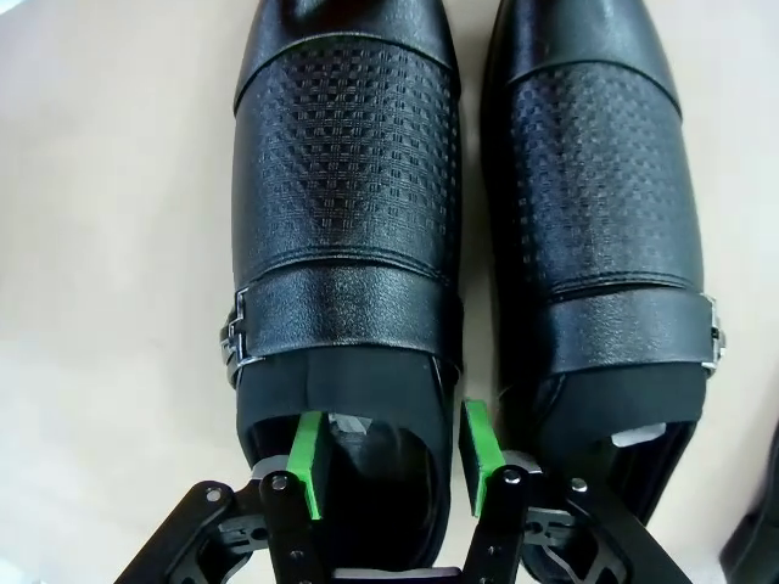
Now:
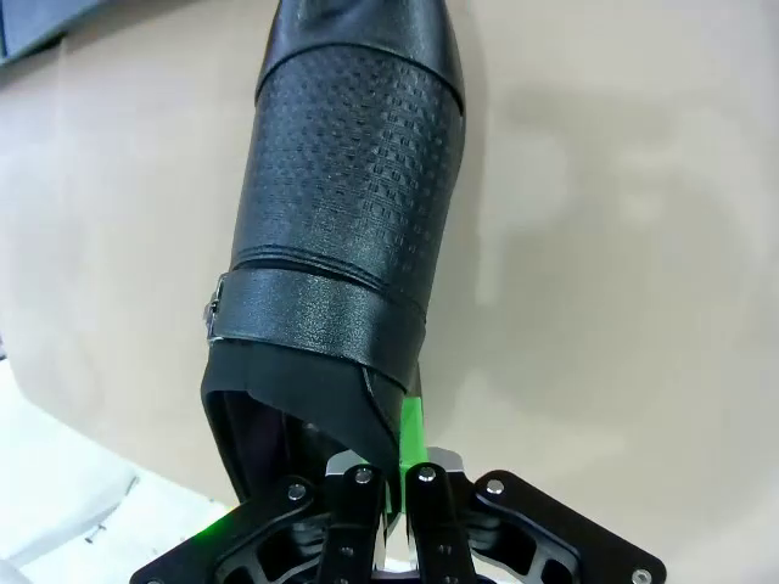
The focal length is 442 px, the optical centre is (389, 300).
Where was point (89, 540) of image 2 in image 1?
out of view
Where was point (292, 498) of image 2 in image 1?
on the gripper
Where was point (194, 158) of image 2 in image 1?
out of view
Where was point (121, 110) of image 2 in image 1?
out of view
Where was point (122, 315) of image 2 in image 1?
out of view
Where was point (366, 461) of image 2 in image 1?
on the gripper
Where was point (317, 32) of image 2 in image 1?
moved
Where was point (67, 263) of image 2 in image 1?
out of view
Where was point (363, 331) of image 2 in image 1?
moved
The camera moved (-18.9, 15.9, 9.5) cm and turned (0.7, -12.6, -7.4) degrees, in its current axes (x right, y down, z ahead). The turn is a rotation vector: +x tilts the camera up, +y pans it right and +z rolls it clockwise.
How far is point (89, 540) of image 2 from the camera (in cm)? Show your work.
Same point in image 1: out of view, so can't triangulate
Depth by eye ≈ 41.5 cm
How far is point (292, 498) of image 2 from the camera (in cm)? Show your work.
Same point in image 1: it moves with the camera, so can't triangulate
Depth by eye ≈ 9.4 cm
